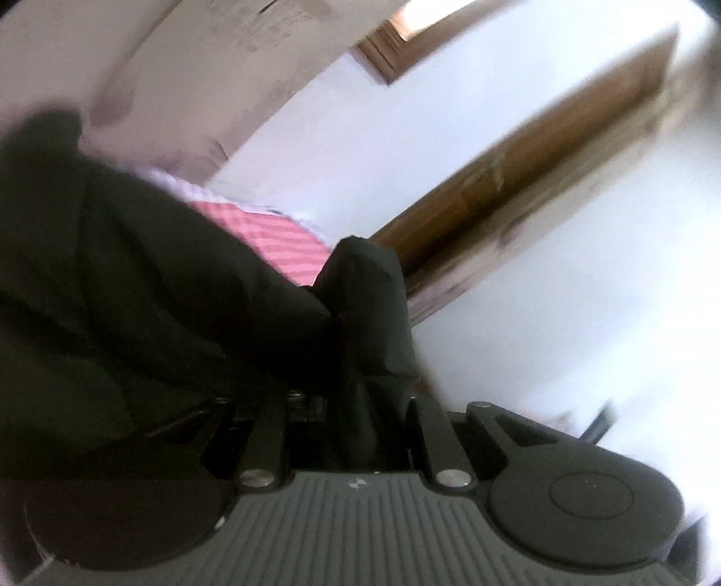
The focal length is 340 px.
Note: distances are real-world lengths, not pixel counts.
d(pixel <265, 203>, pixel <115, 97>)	0.38 meters
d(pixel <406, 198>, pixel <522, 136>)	0.42 meters
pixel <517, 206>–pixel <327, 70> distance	1.02 meters
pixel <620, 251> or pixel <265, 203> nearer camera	pixel <265, 203>
